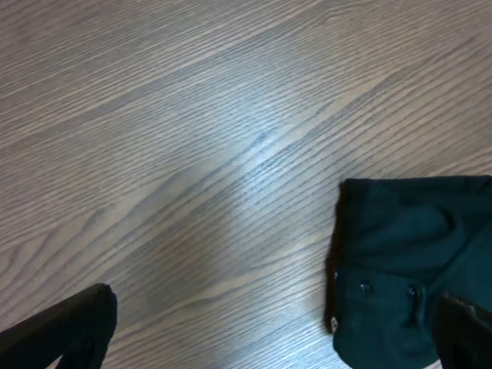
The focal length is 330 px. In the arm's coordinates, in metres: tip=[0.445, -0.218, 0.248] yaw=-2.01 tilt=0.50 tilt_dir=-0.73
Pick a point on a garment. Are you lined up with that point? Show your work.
Garment: at (436, 239)
Spot straight below the gripper: (238, 223)
Error right in the image ≈ 0.173 m
Error up in the image ≈ -0.009 m
Image right, in the arm's axes = (cos(yaw), sin(yaw)) = (cos(-2.01), sin(-2.01)) = (-0.425, -0.905)
Image up, in the arm's axes = (-sin(yaw), cos(yaw)) = (0.905, -0.425)
Move = error right × image right + error up × image up = 0.173 × (-0.425, -0.905) + (-0.009) × (0.905, -0.425) = (-0.082, -0.153) m
Target = tip + move = (0.445, -0.218) + (-0.082, -0.153) = (0.363, -0.371) m
Length of the move = √((-0.082)² + (-0.153)²) = 0.174 m
Lined up (within 0.02 m)? 0.174 ≥ 0.02, so no
